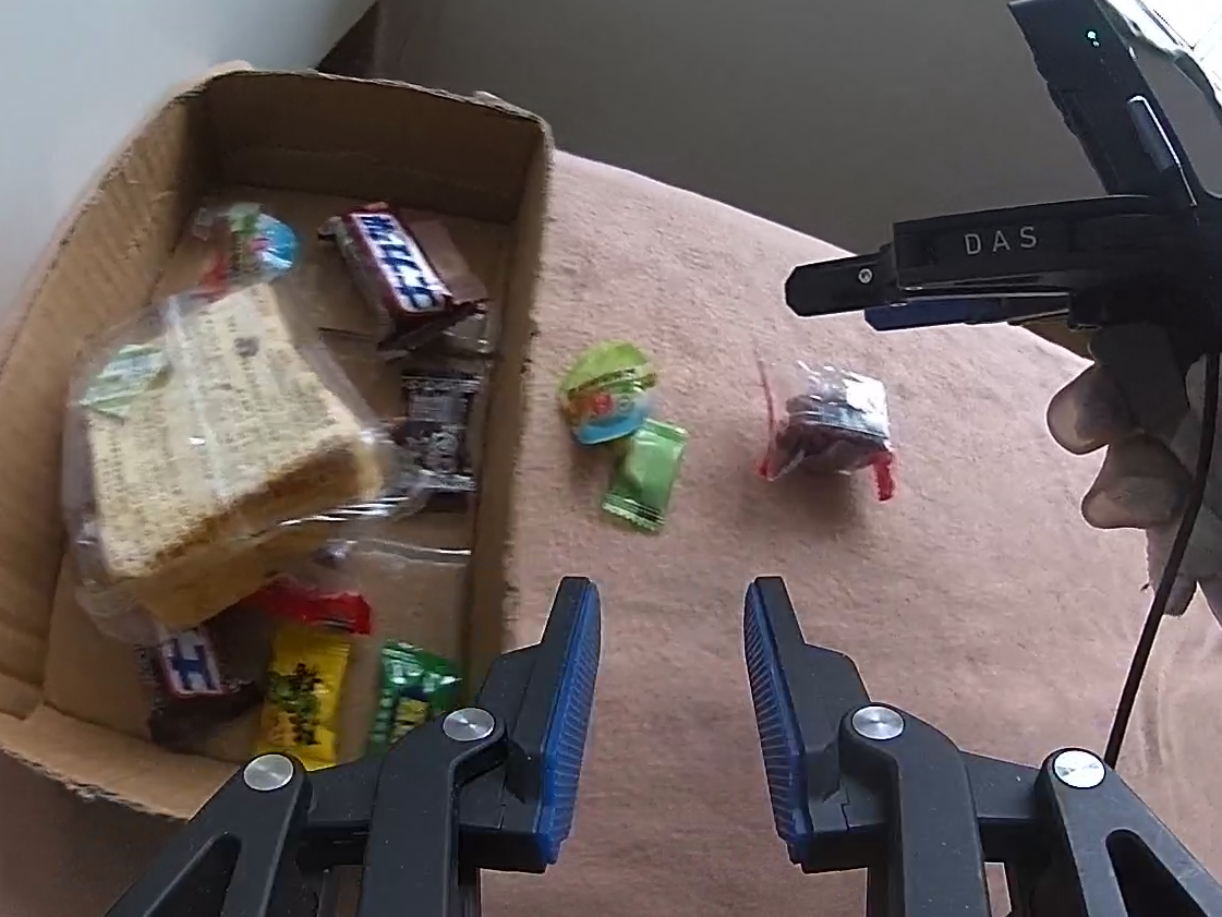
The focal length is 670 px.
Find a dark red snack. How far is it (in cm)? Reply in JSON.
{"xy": [831, 424], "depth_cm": 27.1}
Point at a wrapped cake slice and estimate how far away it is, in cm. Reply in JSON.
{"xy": [232, 441], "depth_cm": 14.3}
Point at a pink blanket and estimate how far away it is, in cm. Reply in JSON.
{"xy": [902, 679], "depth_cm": 26.0}
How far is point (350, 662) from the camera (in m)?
0.184
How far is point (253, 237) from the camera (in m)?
0.217
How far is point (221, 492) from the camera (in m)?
0.132
